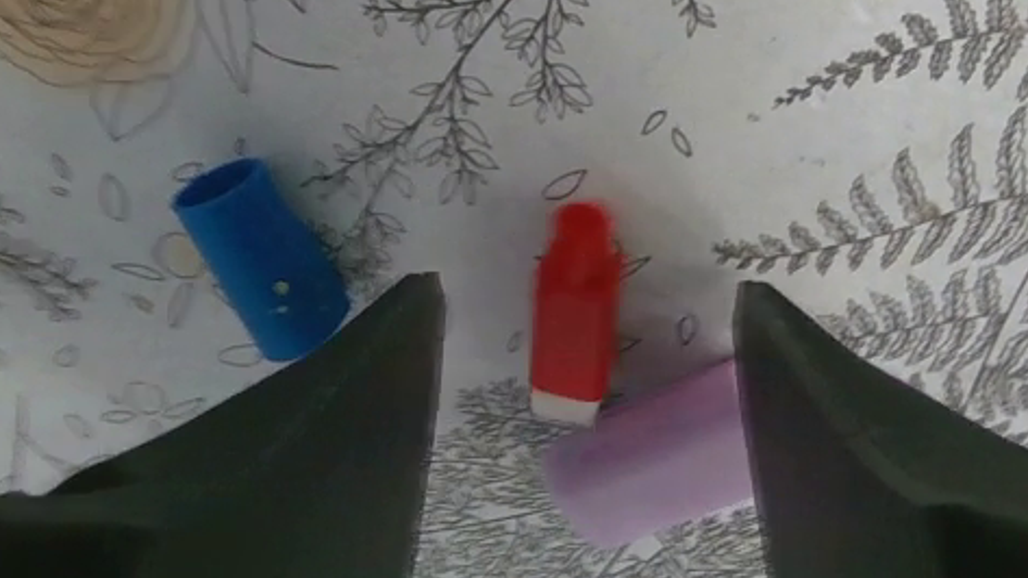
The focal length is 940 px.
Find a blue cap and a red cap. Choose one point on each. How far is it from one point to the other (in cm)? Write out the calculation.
Blue cap: at (259, 244), depth ~ 14.4 cm
Red cap: at (579, 270), depth ~ 14.5 cm
Offset across the image ~ 4.9 cm
Depth offset = 14.5 - 14.4 = 0.1 cm
Distance = sqrt(offset across the image**2 + depth offset**2) = sqrt(4.9**2 + 0.1**2) = 4.9 cm
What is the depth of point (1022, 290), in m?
0.154
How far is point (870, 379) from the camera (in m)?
0.101
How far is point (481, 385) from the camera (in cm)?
17.1
